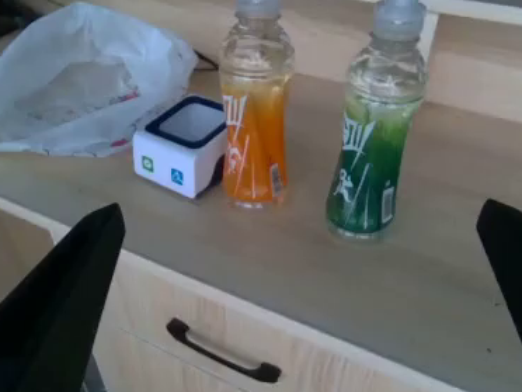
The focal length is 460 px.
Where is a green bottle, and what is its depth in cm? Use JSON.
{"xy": [375, 121], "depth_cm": 38.9}
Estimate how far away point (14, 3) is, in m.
1.029
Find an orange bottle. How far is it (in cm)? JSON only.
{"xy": [253, 103], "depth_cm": 42.5}
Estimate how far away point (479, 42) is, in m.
0.662
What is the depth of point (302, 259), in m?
0.478
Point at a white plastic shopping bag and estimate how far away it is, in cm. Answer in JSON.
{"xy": [63, 80], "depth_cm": 76.1}
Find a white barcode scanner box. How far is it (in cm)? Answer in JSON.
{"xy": [178, 146], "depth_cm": 50.7}
